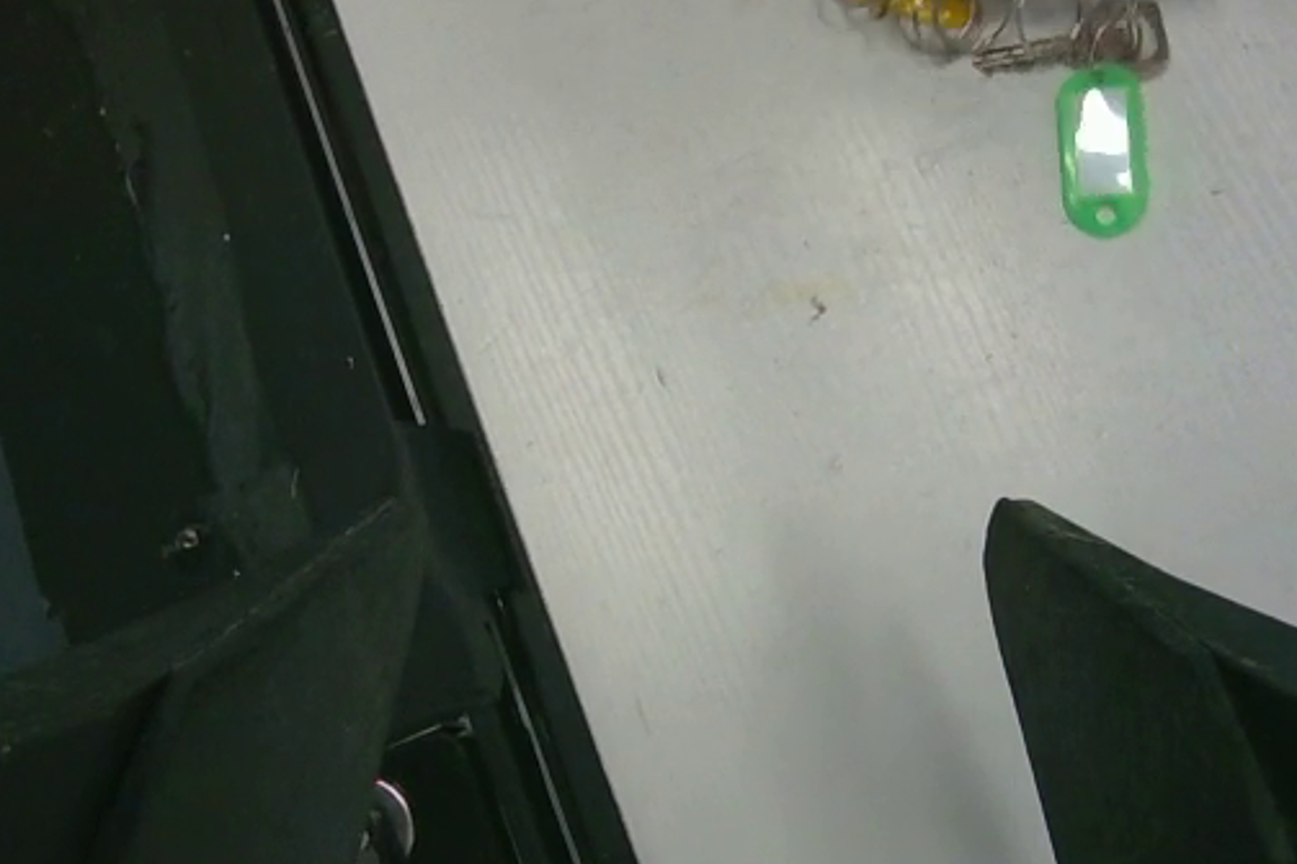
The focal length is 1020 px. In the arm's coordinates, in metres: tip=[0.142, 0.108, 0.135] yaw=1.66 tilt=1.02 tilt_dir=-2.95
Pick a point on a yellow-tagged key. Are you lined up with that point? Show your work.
Yellow-tagged key: pixel (916, 1)
Spot straight below the gripper: (789, 533)
Error right in the picture: about 0.039 m
Error up in the picture: about 0.155 m
Picture right, in the arm's axes = (cos(yaw), sin(yaw)) = (cos(1.66), sin(1.66)) = (-0.089, 0.996)
Picture up, in the arm's axes = (-sin(yaw), cos(yaw)) = (-0.996, -0.089)
Move = error right * picture right + error up * picture up = 0.039 * (-0.089, 0.996) + 0.155 * (-0.996, -0.089) = (-0.158, 0.025) m
Goal = tip + move = (0.142, 0.108) + (-0.158, 0.025) = (-0.016, 0.133) m
Length of the move = sqrt((-0.158)^2 + 0.025^2) = 0.160 m
Lined up (within 0.02 m)? 0.160 >= 0.02, so no
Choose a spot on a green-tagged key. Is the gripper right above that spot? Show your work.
Green-tagged key: pixel (1099, 122)
Spot straight below the gripper: (789, 533)
Error right in the picture: about 0.090 m
Error up in the picture: about 0.115 m
Picture right, in the arm's axes = (cos(yaw), sin(yaw)) = (cos(1.66), sin(1.66)) = (-0.089, 0.996)
Picture up, in the arm's axes = (-sin(yaw), cos(yaw)) = (-0.996, -0.089)
Move = error right * picture right + error up * picture up = 0.090 * (-0.089, 0.996) + 0.115 * (-0.996, -0.089) = (-0.123, 0.079) m
Goal = tip + move = (0.142, 0.108) + (-0.123, 0.079) = (0.019, 0.187) m
Length of the move = sqrt((-0.123)^2 + 0.079^2) = 0.146 m
Lined up (within 0.02 m)? 0.146 >= 0.02, so no
